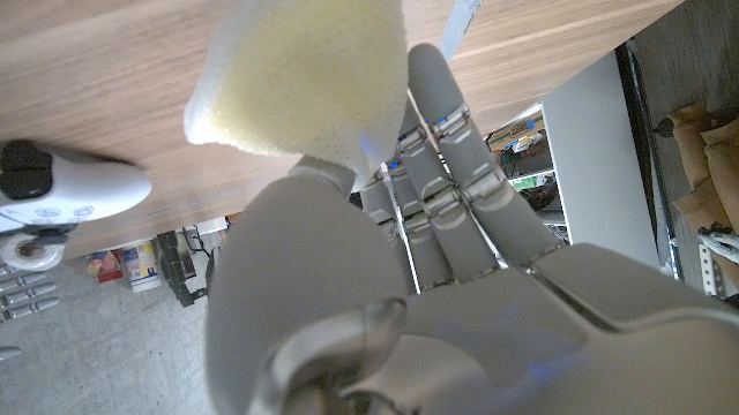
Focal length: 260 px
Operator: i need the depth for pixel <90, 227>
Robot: 0.460 m.
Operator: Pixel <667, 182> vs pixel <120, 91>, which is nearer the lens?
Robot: Pixel <120, 91>.
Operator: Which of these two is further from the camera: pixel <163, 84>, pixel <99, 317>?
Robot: Pixel <99, 317>.
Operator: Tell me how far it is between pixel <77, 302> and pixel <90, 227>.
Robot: 0.900 m.
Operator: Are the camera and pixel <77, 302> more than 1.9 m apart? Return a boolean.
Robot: False
